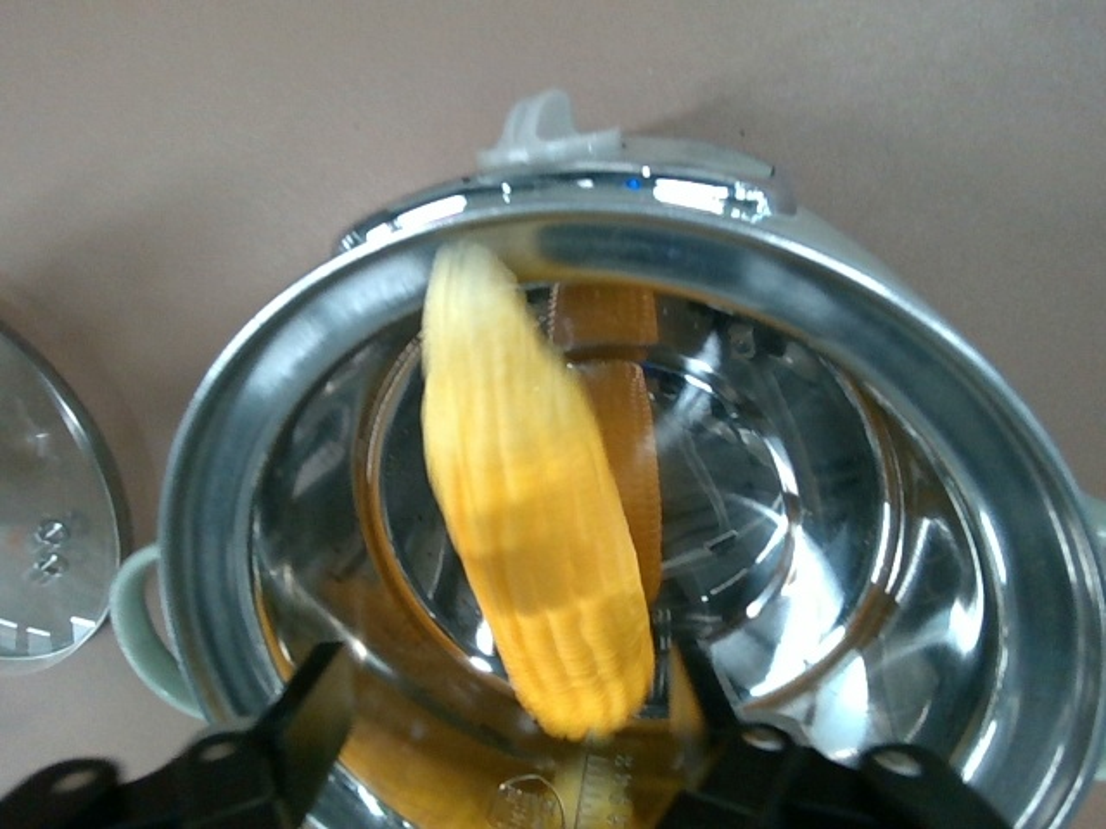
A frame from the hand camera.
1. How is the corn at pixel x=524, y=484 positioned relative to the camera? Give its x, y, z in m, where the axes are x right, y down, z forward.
[-0.007, 0.015, 0.150]
